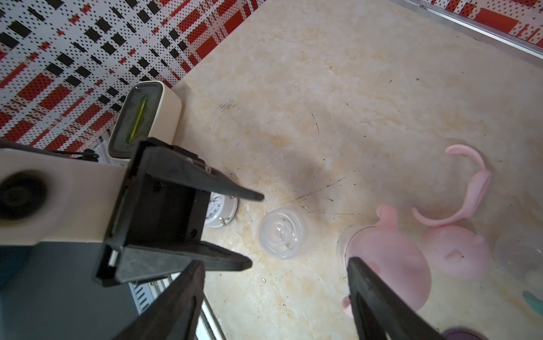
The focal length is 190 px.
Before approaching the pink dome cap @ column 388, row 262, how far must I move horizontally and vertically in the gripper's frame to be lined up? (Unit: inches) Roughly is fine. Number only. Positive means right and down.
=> (4, 2)
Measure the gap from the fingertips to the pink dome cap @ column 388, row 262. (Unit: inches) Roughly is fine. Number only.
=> 4
